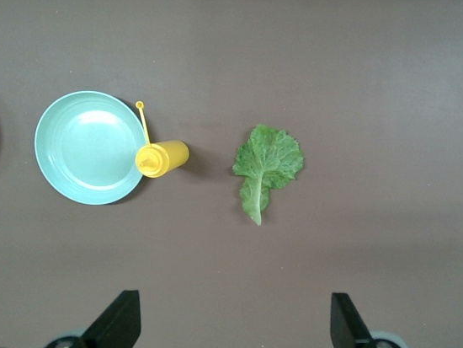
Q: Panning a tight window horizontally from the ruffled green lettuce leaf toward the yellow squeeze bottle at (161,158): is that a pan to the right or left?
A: left
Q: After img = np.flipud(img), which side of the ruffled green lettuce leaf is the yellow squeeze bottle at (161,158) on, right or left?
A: left
